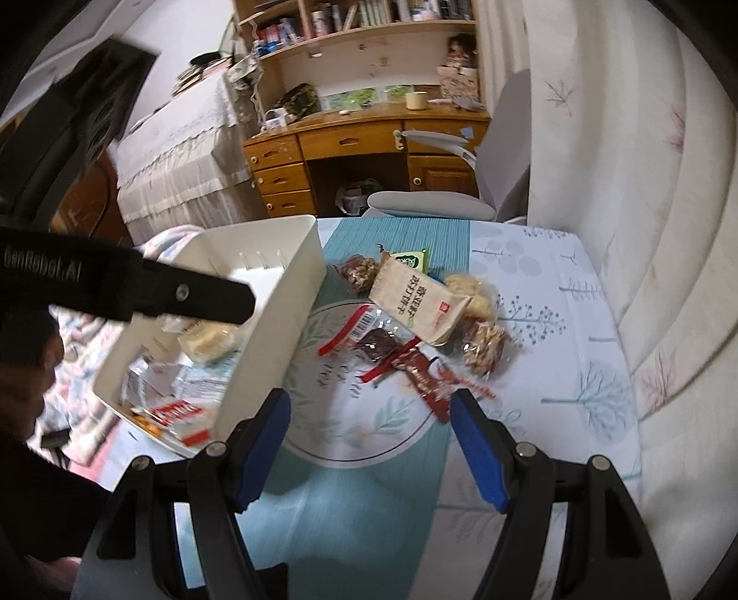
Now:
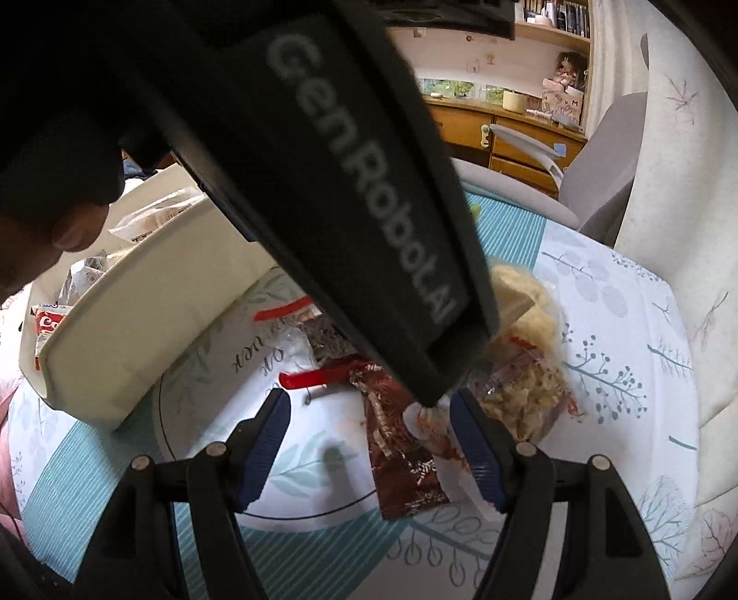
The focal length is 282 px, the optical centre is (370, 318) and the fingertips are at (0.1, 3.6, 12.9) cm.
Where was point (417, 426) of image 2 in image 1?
[438, 374]
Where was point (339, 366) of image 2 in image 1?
[386, 361]
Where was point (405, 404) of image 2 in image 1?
[428, 365]
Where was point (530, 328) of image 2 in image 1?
[474, 308]
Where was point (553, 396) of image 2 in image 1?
[496, 337]
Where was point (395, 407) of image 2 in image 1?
[423, 369]
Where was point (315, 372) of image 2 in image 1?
[376, 368]
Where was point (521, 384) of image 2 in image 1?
[478, 338]
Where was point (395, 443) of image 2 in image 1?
[431, 385]
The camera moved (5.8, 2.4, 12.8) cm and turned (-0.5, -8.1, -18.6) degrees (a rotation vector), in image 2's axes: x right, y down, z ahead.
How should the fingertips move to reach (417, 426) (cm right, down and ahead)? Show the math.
Match in image 1: (438, 374)
Lens distortion: small
Without the rotation = (438, 374) rotated by (0.5, 8.1, 18.6) degrees = (459, 400)
Parallax in x = 459 − 417 = 42 px
Pixels from centre = 459 − 370 = 89 px
Depth = (focal length × move right − pixels from centre × move ahead) ÷ parallax = (282 × 5.8 − 89 × 12.8) ÷ 42 = (1635.6 − 1139.2) ÷ 42 = 496.4 ÷ 42 = 11.8 cm
Right of the camera ≈ 2.1 cm
Down from the camera ≈ 4.8 cm
From the fingertips = (right, down, depth) − fingertips = (2.1, 4.8, 11.8) − (0.1, 3.6, 12.9) = (2.0, 1.2, -1.1) cm
Would closing now pinch that exact spot? yes
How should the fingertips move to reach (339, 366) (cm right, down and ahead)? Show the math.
Match in image 1: (386, 361)
Lens distortion: small
Without the rotation = (386, 361) rotated by (0.5, 8.1, 18.6) degrees = (411, 368)
Parallax in x = 411 − 339 = 72 px
Pixels from centre = 411 − 370 = 41 px
Depth = (focal length × move right − pixels from centre × move ahead) ÷ parallax = (282 × 5.8 − 41 × 12.8) ÷ 72 = (1635.6 − 524.8) ÷ 72 = 1110.8 ÷ 72 = 15.4 cm
Right of the camera = (x − centre x) × depth ÷ focal length = (339 − 370) × 15.4 ÷ 282 = -1.7 cm
Down from the camera = (y − centre y) × depth ÷ focal length = (366 − 318) × 15.4 ÷ 282 = 2.6 cm
From the fingertips = (right, down, depth) − fingertips = (-1.7, 2.6, 15.4) − (0.1, 3.6, 12.9) = (-1.8, -1.0, 2.5) cm
Would closing now pinch that exact spot? no
